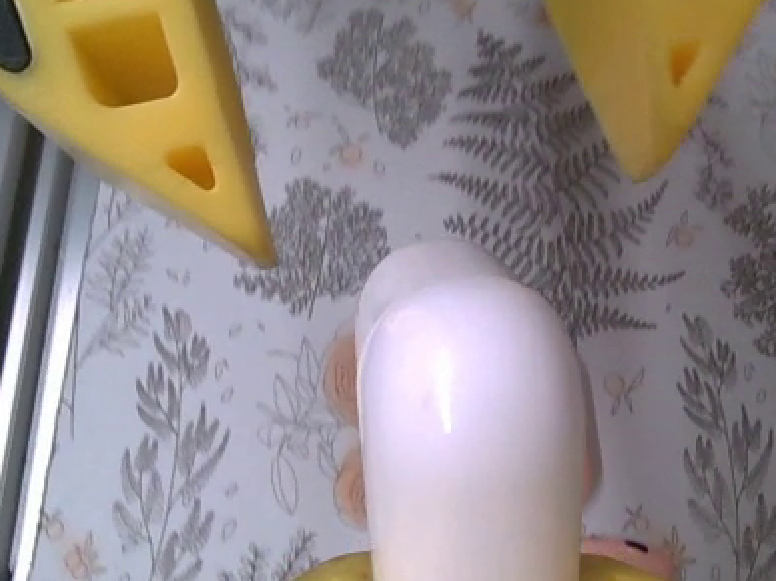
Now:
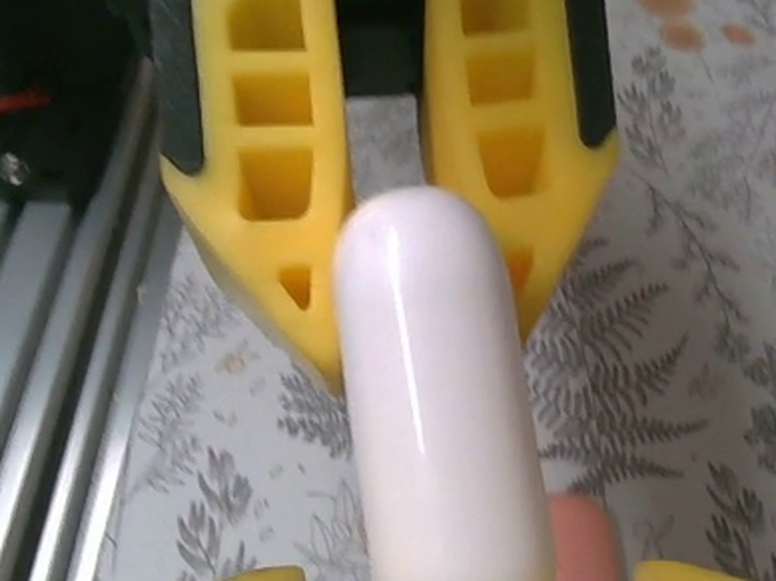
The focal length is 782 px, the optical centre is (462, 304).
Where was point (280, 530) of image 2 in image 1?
[242, 391]
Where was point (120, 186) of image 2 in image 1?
hidden
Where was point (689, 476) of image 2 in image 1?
[662, 328]
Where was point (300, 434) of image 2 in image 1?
[258, 291]
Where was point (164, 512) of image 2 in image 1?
[120, 375]
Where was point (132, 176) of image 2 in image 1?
hidden
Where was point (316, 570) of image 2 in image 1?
[281, 430]
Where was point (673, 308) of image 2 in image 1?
hidden
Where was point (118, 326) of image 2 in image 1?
[56, 177]
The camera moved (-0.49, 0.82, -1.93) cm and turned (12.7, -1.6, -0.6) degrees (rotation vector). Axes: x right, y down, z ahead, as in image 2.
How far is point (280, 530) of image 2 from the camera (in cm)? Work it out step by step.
Same point in image 1: (242, 391)
Lens distortion: small
Without the rotation = (242, 391) rotated by (-12.7, 1.6, 0.6) degrees = (253, 570)
Shift in y = 570 - 530 = 40 px
Pixels from centre = 570 - 304 = 266 px
Depth = (focal length × move down - pixels from centre × move ahead) / shift = (782 × 0.82 - 266 × (-1.93)) / 40 = (641.24 - (-513.38)) / 40 = 1154.62 / 40 = 28.9 cm
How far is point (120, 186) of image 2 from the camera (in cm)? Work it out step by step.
Same point in image 1: hidden, so can't triangulate
Depth ≈ 39.2 cm
